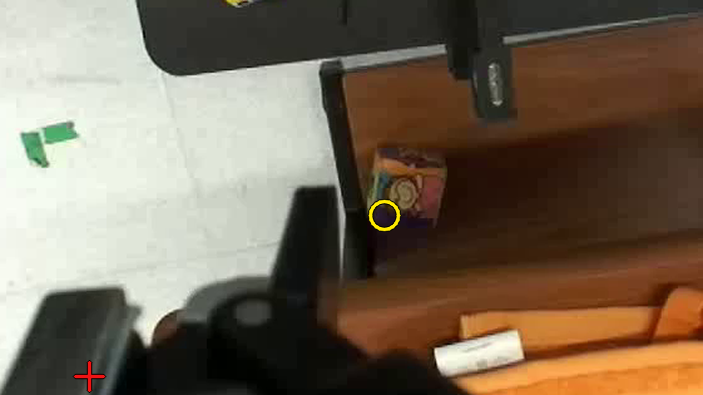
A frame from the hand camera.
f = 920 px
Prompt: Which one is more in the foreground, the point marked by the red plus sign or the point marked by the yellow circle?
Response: The point marked by the red plus sign is in front.

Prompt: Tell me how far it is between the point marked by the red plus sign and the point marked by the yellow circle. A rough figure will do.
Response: Somewhere around 104 cm.

